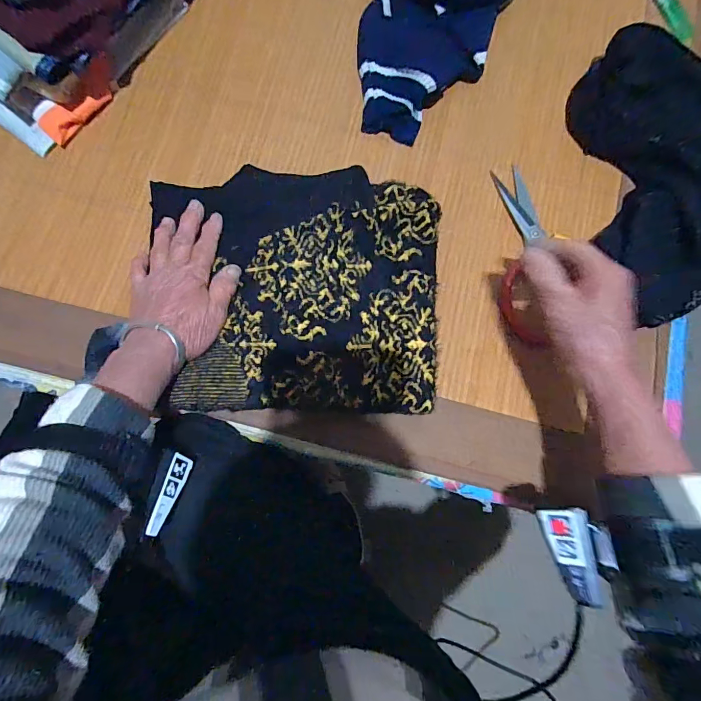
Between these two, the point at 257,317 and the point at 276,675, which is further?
the point at 257,317

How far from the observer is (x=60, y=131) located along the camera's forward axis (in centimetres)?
42.0

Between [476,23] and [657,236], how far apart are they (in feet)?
1.011

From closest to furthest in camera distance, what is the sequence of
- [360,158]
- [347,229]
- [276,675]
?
[276,675]
[347,229]
[360,158]

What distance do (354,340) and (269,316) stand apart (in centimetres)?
8.2

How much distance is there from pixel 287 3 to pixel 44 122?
31.5 cm

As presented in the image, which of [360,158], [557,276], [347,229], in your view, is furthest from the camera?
[360,158]

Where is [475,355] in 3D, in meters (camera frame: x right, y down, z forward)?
(0.126, 0.005, 0.428)

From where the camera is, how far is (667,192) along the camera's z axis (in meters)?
0.449

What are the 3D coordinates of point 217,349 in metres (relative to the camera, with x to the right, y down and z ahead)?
(-0.123, -0.001, 0.359)

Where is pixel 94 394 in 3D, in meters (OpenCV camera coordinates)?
(-0.176, 0.030, 0.262)

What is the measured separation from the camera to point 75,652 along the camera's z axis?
0.199m

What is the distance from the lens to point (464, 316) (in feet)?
1.428

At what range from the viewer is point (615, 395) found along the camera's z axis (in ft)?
1.018

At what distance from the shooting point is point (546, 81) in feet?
1.620

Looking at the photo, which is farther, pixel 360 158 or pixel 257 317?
pixel 360 158

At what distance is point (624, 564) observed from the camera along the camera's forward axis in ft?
0.977

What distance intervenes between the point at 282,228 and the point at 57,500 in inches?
11.17

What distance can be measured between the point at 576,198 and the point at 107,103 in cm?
53.6

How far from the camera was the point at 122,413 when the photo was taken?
27.4 centimetres

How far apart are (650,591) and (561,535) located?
56 millimetres

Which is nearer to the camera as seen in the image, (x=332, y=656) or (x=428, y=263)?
(x=332, y=656)

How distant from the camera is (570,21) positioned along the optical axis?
20.22 inches
